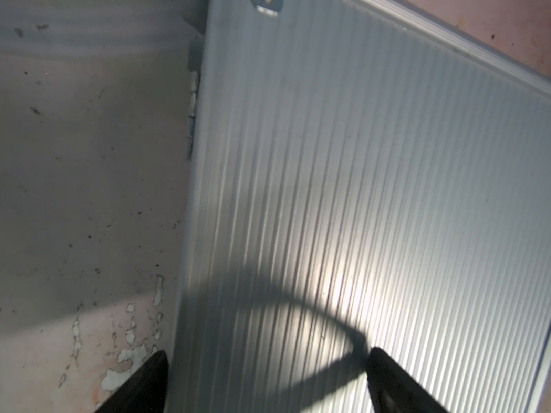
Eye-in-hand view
Going by depth from the camera, is the surface at x=158, y=398 the nearer one relative to the surface at x=526, y=43? Return a boolean. True
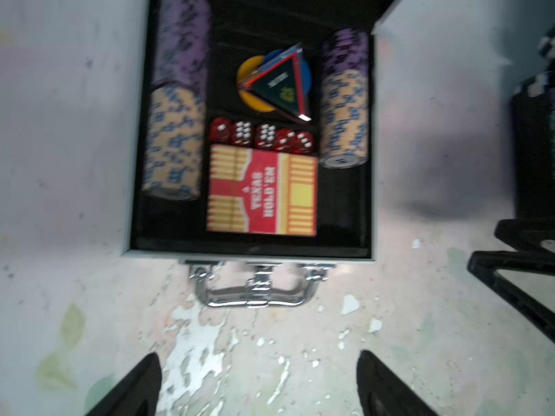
Going by depth from the camera, is the surface at x=482, y=92 the nearer one relative to the surface at x=316, y=363? Return a boolean. False
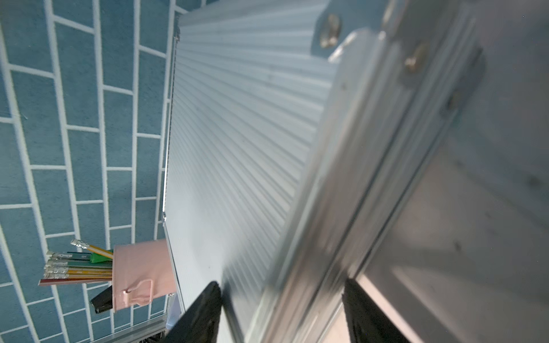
Going by depth from the camera, is the surface at x=217, y=269 the nearer one relative to the surface at x=379, y=320? Return a boolean. False
